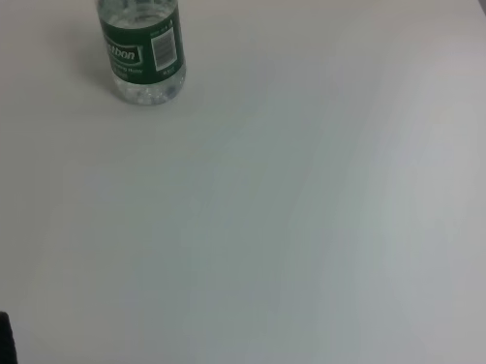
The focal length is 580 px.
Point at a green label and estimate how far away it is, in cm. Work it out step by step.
Location: (146, 55)
Opposite edges: (109, 55), (181, 42)
Apparent size = √((181 − 109)² + (55 − 42)²) = 73 px
True size ≈ 5.6 cm
Distance = focal length × true size / apparent size = 580 × 5.6 / 73 = 44.5 cm
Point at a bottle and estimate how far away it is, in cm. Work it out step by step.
Location: (137, 10)
Opposite edges: (105, 45), (180, 35)
Apparent size = √((180 − 105)² + (45 − 35)²) = 76 px
True size ≈ 5.8 cm
Distance = focal length × true size / apparent size = 580 × 5.8 / 76 = 44.3 cm
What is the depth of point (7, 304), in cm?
37.0
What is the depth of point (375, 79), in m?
0.503
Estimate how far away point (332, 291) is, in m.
0.380
